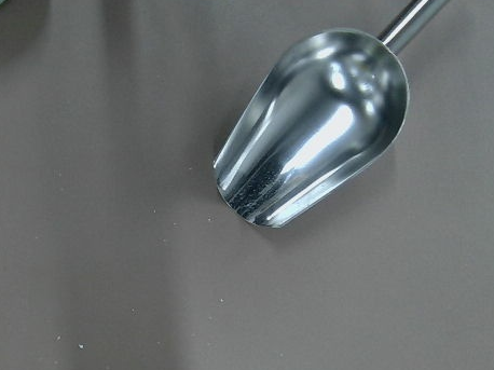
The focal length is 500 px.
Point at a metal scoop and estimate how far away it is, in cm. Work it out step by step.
Pixel: (327, 110)
Opposite edges: (280, 58), (392, 141)
Size in the image = sqrt((392 - 280)**2 + (141 - 58)**2) = 139 px
True size ~ 9.6 cm
Distance = focal length * true size / size in the image = 500 * 9.6 / 139 = 34.5 cm
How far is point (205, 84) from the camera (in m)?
0.390
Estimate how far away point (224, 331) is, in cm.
38.7
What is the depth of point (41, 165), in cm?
40.4
